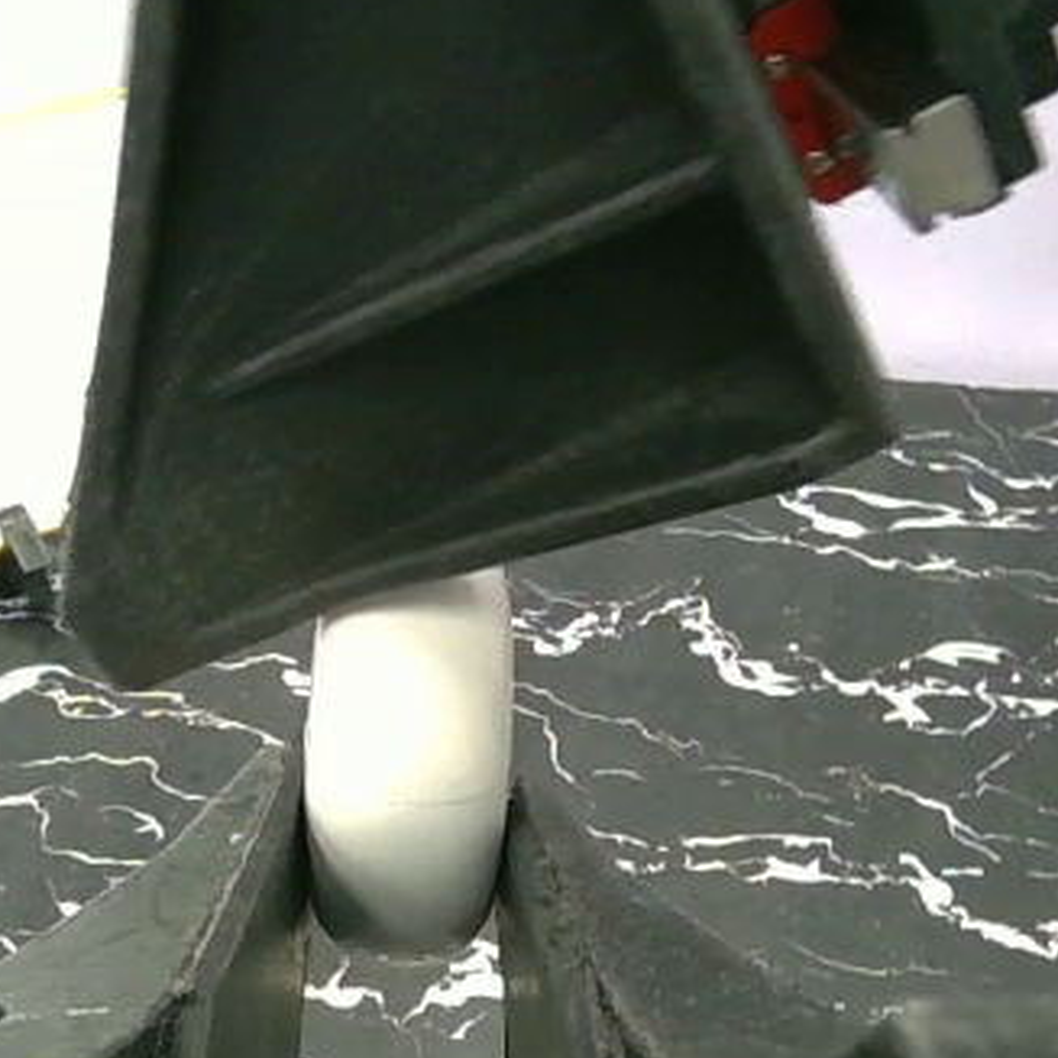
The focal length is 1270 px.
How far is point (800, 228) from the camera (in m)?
0.09
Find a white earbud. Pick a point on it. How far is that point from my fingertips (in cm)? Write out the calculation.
Where the fingertips would meet: at (401, 801), depth ≈ 14.9 cm
White earbud: at (409, 736), depth ≈ 12.0 cm
Ahead = object depth - fingertip depth = 12.0 - 14.9 = -2.9 cm
Right of the fingertips ≈ 0.1 cm
Down from the fingertips ≈ -1.0 cm
Distance = √(ahead² + right² + down²) = √((-2.9)² + 0.1² + (-1.0)²) = 3.1 cm
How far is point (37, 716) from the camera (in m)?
0.46
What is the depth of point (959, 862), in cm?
37.4
